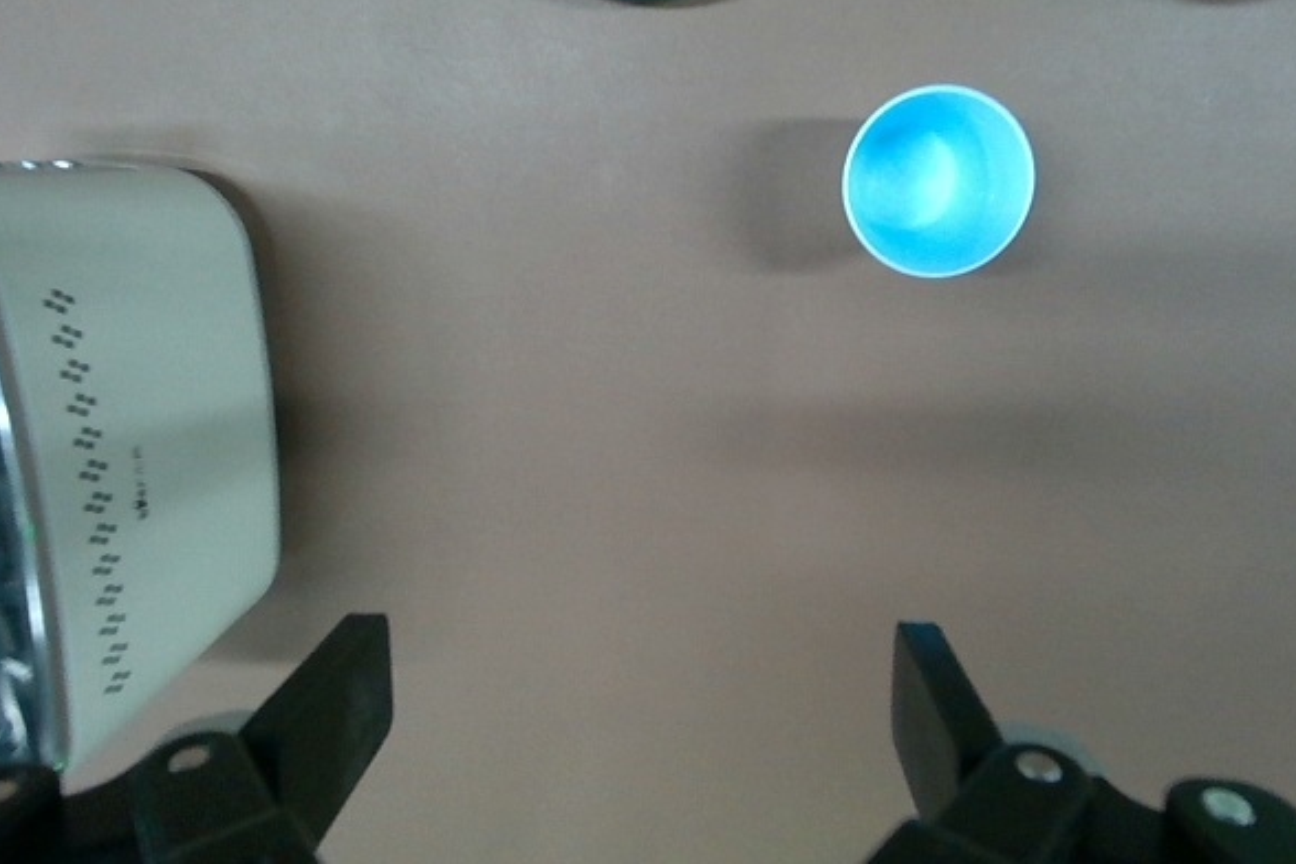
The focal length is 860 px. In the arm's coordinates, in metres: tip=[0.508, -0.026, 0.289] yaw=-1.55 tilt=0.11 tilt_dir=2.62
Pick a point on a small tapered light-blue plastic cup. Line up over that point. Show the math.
Small tapered light-blue plastic cup: pixel (937, 179)
Where the gripper would land: (708, 360)
Gap right in the picture: about 0.115 m
Gap up in the picture: about 0.093 m
Picture right, in the arm's axes = (cos(yaw), sin(yaw)) = (cos(-1.55), sin(-1.55)) = (0.021, -1.000)
Picture up, in the arm's axes = (-sin(yaw), cos(yaw)) = (1.000, 0.021)
Move = gap right * picture right + gap up * picture up = 0.115 * (0.021, -1.000) + 0.093 * (1.000, 0.021) = (0.095, -0.113) m
Target = tip + move = (0.508, -0.026) + (0.095, -0.113) = (0.603, -0.139) m
Distance to move = sqrt(0.095^2 + (-0.113)^2) = 0.148 m
Already lined up (within 0.02 m)? 0.148 >= 0.02, so no
